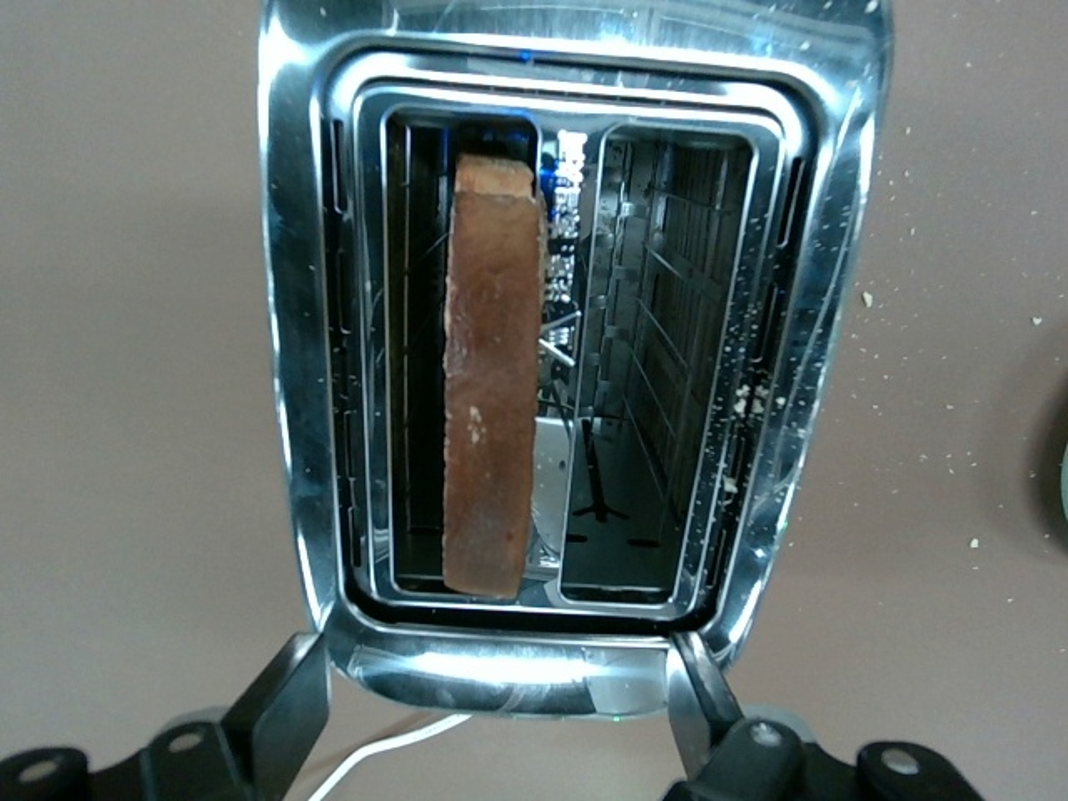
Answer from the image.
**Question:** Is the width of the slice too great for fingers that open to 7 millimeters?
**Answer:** Yes

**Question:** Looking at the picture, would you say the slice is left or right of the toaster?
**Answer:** left

